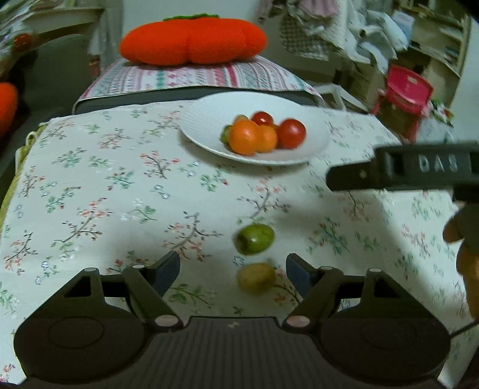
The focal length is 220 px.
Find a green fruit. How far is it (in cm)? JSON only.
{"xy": [255, 238], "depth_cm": 18.7}
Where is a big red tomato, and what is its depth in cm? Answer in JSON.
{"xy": [292, 131], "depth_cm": 27.0}
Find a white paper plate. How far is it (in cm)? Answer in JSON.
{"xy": [203, 122], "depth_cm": 30.9}
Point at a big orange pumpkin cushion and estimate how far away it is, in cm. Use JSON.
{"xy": [205, 41], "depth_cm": 35.3}
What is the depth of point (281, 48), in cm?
156.5
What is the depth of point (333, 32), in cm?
78.3
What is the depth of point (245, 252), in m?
0.191
